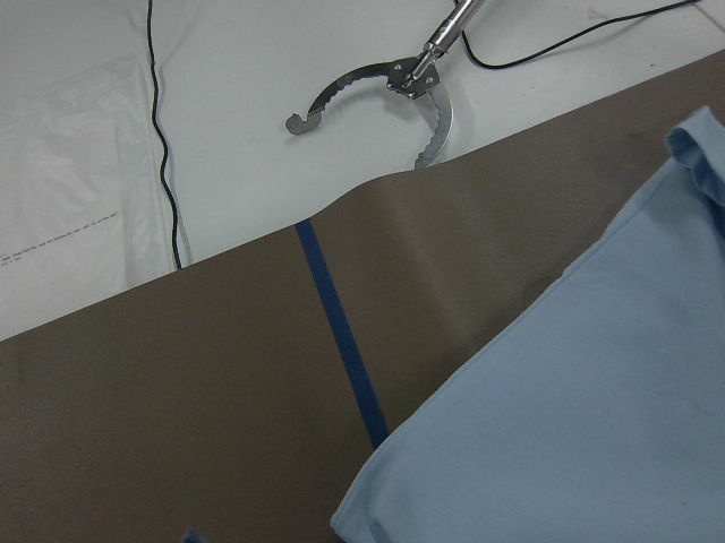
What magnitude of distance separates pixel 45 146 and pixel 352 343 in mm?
468

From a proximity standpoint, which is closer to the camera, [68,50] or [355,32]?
[355,32]

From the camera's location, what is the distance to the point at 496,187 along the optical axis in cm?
31.5

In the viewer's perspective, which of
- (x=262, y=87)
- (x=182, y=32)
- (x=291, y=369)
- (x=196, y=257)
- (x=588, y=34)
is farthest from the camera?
(x=182, y=32)

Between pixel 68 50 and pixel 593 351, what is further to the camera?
pixel 68 50

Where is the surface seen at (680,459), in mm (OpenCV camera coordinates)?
(140, 82, 232)

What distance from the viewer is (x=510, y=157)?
32.2 centimetres

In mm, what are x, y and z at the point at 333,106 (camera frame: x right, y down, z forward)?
(-29, -164, 514)

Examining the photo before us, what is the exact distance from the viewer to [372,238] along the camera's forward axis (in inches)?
12.31

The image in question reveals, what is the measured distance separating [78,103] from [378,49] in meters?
0.34

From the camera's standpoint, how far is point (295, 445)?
268 mm

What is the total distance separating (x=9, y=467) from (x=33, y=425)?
0.02 meters

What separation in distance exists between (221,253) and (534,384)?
0.649 ft

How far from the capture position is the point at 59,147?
55.9 centimetres

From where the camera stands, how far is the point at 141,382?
0.30 metres

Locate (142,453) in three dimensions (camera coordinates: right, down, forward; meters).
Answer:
(-0.118, 0.096, 0.281)

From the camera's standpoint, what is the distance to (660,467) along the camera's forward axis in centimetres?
23.2

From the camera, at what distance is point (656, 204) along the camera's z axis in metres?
0.27

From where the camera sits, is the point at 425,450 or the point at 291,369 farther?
the point at 291,369

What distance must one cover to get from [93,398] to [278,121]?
1.051 feet

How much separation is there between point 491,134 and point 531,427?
30.1 centimetres

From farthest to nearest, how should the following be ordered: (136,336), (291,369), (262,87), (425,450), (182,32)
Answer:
(182,32) → (262,87) → (136,336) → (291,369) → (425,450)

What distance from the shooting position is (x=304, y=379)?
28.3 centimetres
